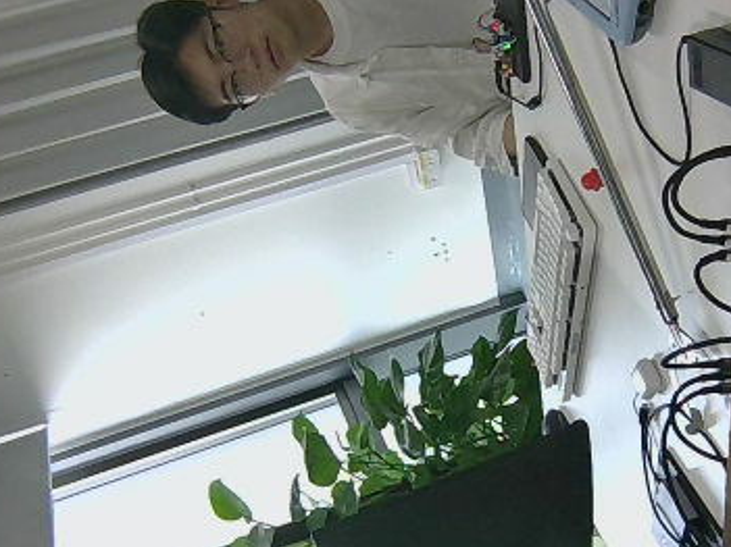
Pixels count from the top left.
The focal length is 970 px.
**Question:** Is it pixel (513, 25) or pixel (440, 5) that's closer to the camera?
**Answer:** Comparing how far pixel (513, 25) and pixel (440, 5) are from the camera, the nearer is pixel (513, 25).

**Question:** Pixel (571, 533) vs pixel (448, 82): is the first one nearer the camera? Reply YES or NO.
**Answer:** YES

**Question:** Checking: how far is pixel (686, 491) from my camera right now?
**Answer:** By my estimate, pixel (686, 491) is 1.12m from the camera.

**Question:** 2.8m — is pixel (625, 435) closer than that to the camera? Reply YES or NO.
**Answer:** YES

